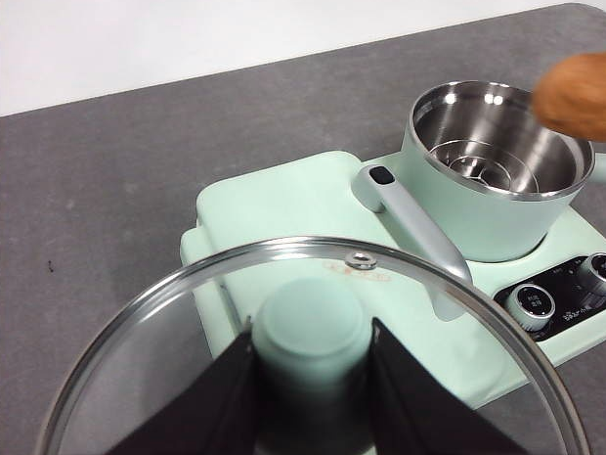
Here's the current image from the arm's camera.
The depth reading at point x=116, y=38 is 0.59 meters.
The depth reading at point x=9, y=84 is 0.58 meters.
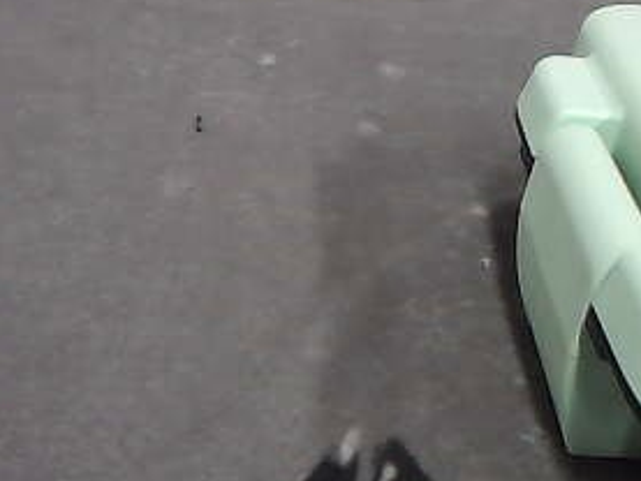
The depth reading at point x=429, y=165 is 0.45 meters.
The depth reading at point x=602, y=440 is 0.30 meters.
